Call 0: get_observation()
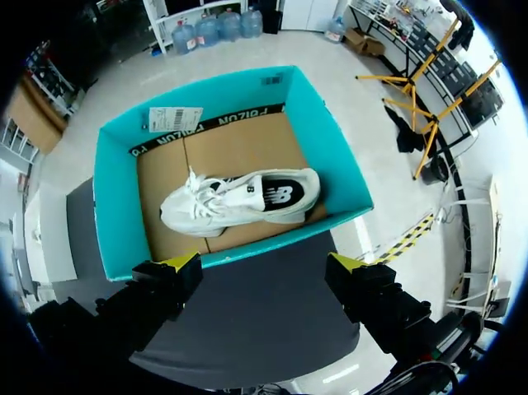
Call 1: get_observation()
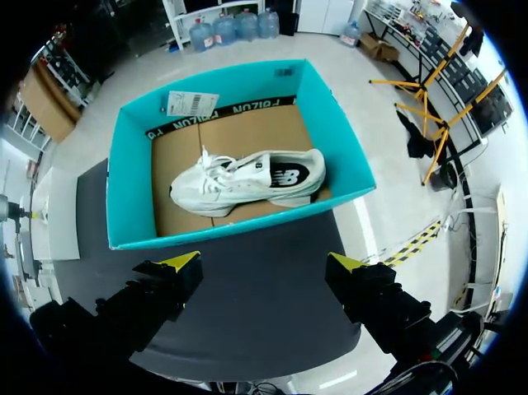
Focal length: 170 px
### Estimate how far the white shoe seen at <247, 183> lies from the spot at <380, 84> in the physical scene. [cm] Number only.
231.5

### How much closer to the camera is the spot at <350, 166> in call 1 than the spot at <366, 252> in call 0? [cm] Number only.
83.8

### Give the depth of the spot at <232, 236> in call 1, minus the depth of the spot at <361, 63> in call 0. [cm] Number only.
-128.1

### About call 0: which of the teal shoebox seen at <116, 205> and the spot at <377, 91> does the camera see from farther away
spot at <377, 91>

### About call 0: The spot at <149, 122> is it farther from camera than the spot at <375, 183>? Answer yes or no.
No

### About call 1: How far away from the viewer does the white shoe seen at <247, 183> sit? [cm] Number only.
25.2

